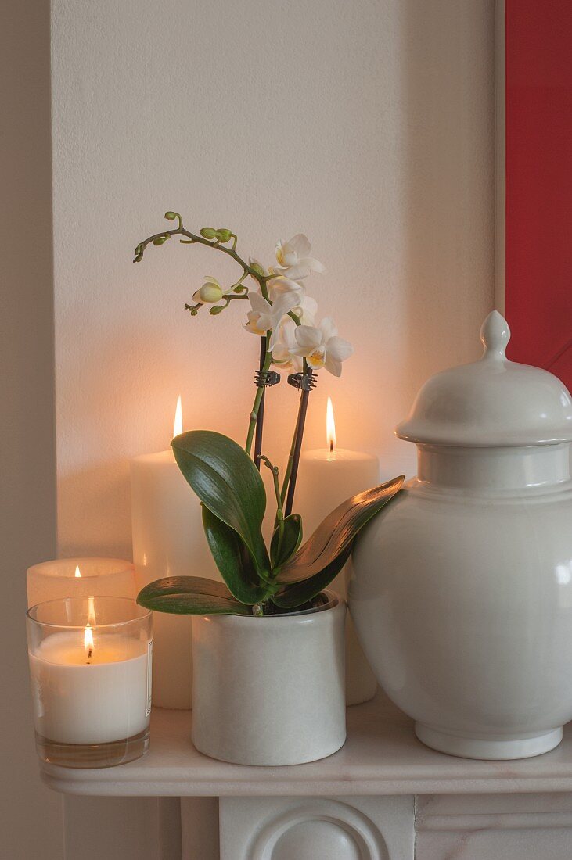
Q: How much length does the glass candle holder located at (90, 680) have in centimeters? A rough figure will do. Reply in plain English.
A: 11 centimetres.
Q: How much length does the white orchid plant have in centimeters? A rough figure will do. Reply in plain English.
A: 25 centimetres.
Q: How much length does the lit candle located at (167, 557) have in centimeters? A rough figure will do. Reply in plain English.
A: 23 centimetres.
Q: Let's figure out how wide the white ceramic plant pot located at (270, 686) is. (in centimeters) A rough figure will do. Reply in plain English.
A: It's about 12 centimetres across.
